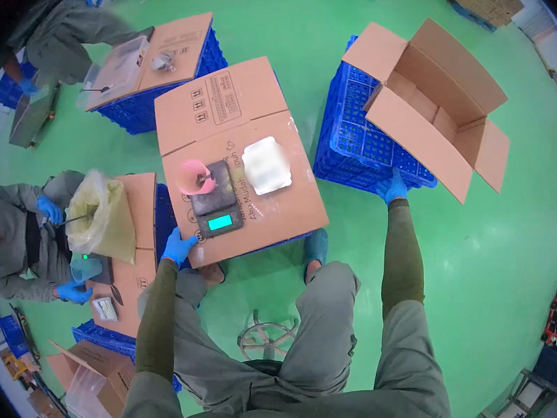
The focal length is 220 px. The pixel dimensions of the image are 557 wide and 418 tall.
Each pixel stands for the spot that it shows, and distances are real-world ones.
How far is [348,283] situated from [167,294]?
40.6cm

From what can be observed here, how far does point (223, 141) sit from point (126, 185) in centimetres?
36.6

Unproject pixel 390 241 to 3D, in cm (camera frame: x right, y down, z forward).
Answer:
(24.6, 7.0, 42.7)

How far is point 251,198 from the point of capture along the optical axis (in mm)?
598

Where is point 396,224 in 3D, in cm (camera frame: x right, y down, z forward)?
(26.9, 3.3, 44.1)

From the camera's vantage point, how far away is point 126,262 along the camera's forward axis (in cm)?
57.8

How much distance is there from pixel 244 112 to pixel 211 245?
40.4 cm

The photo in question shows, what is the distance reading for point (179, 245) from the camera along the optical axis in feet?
1.748

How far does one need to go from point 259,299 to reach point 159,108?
2.979ft

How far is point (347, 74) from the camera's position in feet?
2.069

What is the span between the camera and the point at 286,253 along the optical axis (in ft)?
3.115

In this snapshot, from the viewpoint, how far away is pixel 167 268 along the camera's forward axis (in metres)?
0.443

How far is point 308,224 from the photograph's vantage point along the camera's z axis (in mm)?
599

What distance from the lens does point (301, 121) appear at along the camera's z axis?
1.134m

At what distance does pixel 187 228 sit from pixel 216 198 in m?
0.132

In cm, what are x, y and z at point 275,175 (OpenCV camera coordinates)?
(-0.8, -9.0, 57.4)

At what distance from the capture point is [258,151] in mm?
590
